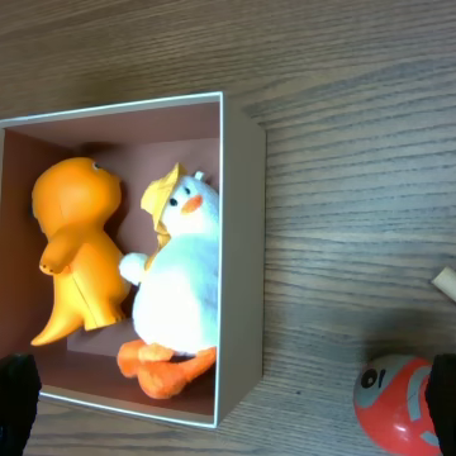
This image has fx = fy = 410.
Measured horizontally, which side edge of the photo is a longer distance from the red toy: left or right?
Left.
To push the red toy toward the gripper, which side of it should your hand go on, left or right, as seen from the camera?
Right.
